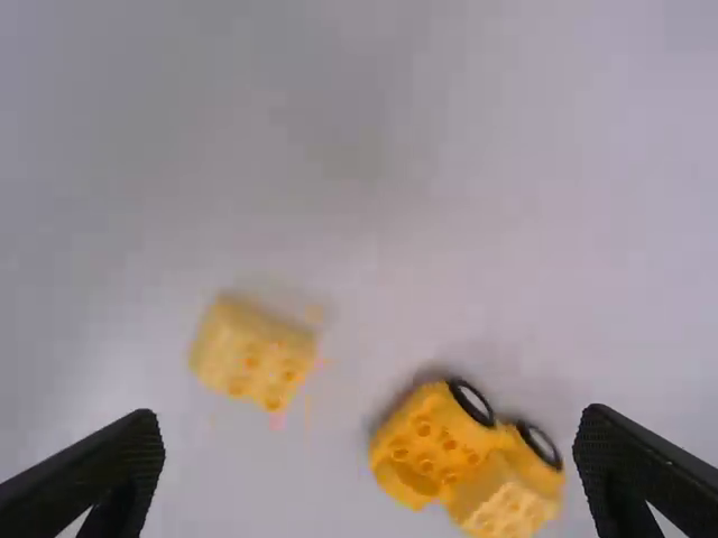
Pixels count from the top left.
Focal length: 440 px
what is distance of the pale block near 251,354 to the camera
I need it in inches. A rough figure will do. 6
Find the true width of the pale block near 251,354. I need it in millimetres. 48
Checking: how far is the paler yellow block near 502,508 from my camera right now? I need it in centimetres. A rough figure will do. 19
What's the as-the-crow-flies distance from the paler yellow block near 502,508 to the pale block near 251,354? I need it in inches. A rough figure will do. 5
